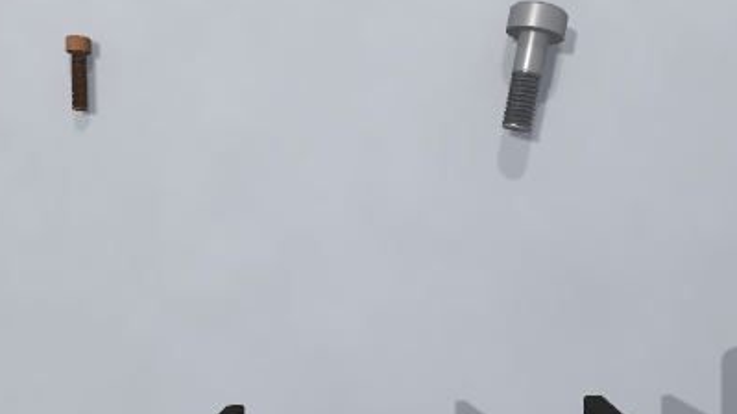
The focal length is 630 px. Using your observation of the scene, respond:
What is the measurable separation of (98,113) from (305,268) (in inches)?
4.17

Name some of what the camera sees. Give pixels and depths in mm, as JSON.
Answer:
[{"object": "bolt", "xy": [531, 52], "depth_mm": 236}]

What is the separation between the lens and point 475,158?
0.26m

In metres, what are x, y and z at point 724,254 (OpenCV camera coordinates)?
(0.145, 0.019, 0.246)

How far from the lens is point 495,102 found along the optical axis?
0.834ft

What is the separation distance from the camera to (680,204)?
0.813ft

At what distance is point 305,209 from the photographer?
0.26 m

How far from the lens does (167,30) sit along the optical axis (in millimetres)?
266

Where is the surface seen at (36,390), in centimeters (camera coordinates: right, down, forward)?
(-13.5, 7.5, 27.1)

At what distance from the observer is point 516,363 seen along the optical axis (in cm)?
25.4

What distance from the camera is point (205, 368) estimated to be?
0.27 metres

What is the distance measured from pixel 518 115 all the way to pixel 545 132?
21 millimetres

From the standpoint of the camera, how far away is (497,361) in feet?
0.83
